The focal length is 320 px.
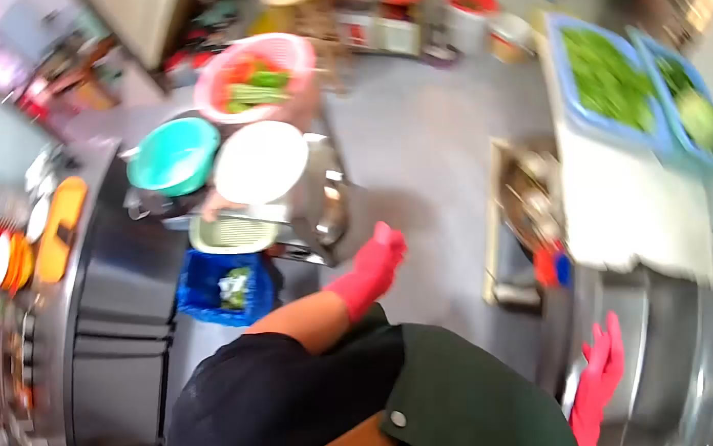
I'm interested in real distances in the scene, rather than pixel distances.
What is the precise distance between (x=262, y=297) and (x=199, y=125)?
2.197 feet

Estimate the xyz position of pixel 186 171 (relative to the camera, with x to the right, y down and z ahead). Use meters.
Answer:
(-0.410, -0.127, 0.675)

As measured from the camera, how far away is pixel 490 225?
1341 mm

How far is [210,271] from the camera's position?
1213mm

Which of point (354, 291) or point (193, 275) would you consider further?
point (193, 275)

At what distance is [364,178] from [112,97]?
267.2cm

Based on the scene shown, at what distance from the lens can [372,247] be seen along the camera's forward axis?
541 mm

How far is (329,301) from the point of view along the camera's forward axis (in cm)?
43.1

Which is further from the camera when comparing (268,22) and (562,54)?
(268,22)

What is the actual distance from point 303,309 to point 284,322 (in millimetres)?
32

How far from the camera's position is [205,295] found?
114.5 cm

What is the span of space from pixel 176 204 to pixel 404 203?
109.7 centimetres

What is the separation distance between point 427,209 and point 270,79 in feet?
3.432

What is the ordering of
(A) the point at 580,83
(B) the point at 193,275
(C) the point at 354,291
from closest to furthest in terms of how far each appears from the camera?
1. (C) the point at 354,291
2. (A) the point at 580,83
3. (B) the point at 193,275

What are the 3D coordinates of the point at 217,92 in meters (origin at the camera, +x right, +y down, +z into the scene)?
(-0.389, -0.369, 0.769)

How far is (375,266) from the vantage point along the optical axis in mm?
511

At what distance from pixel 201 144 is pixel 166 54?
1.635 meters

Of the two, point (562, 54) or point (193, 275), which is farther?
point (193, 275)

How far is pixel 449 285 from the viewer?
4.525 ft

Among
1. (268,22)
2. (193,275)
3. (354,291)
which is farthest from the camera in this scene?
(268,22)

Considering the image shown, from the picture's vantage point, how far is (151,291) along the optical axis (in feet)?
3.203

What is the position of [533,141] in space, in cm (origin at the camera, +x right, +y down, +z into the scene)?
(94.4, -44.2, 145.9)

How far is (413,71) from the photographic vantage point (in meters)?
1.703
